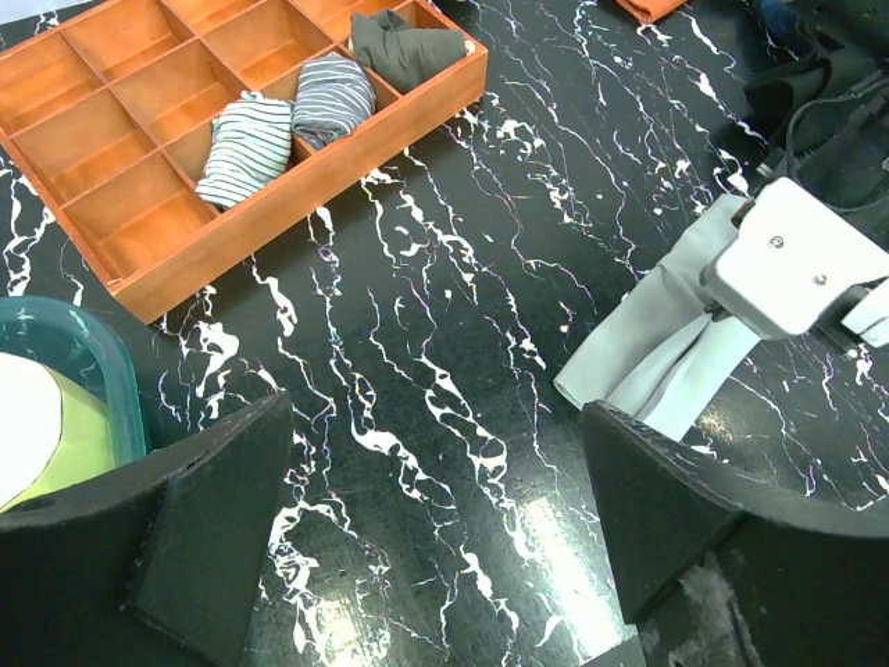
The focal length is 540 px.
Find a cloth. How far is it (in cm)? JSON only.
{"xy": [406, 54], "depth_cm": 43.8}
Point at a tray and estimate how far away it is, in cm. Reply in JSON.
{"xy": [113, 96], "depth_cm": 43.1}
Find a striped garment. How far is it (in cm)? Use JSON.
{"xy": [252, 132], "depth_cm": 39.2}
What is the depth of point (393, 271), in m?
0.419
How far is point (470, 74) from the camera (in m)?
0.452
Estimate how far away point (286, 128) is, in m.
0.401
